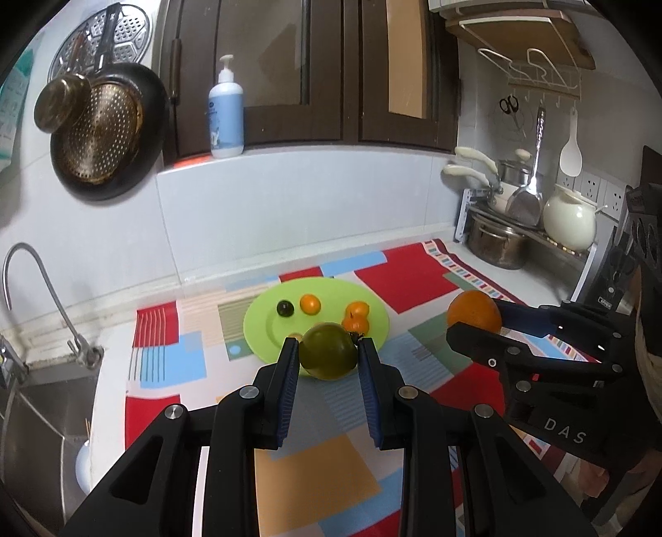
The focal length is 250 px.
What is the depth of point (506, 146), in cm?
52.7
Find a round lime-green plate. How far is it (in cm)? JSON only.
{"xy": [265, 329], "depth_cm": 36.4}
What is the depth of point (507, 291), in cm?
47.0
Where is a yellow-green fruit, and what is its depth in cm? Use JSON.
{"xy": [327, 351], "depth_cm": 10.9}
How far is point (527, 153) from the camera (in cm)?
44.3
